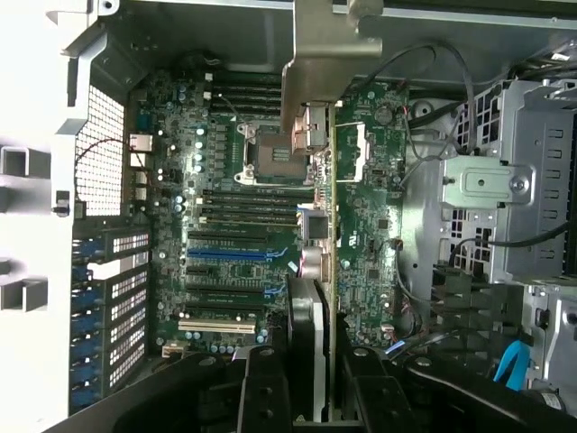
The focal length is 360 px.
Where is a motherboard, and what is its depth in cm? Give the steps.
Position in the image: (225, 191)
Endpoints: (145, 212), (400, 219)
Size in pixels = sqrt((400 - 145)^2 + (219 - 212)^2) = 255 px
Real size: about 29.3 cm
Depth = focal length * real size / size in pixels = 360 * 29.3 / 255 = 41.4 cm
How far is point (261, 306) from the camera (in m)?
0.41
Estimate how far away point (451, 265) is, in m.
0.41
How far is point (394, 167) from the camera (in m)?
0.41
